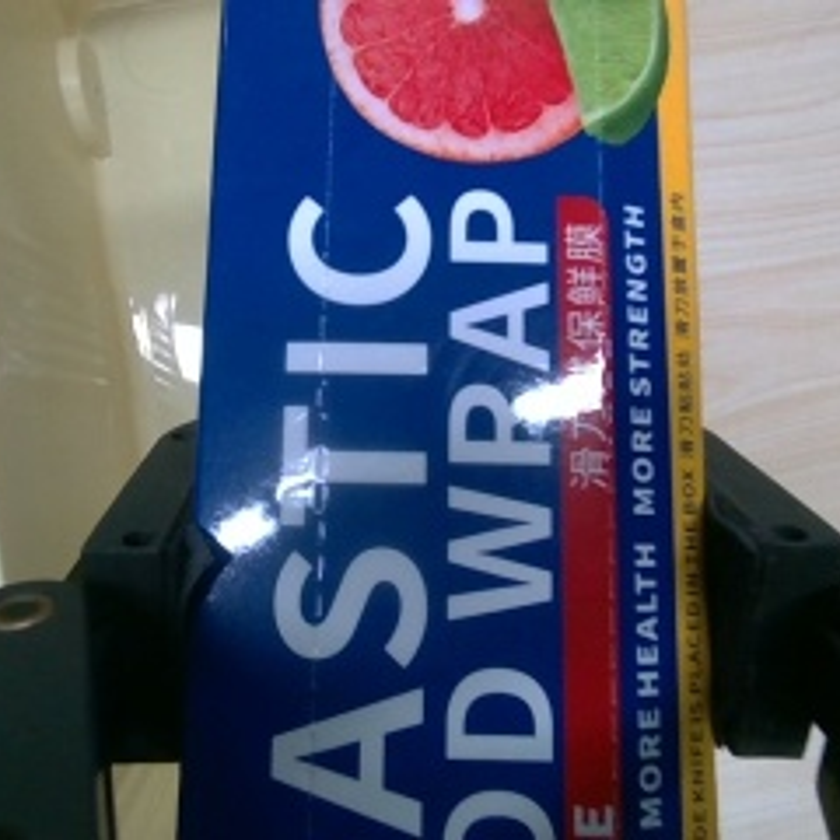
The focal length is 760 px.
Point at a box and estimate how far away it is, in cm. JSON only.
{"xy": [453, 652], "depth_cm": 7.7}
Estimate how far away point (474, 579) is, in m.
0.078
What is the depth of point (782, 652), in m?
0.074
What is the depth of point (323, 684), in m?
0.077
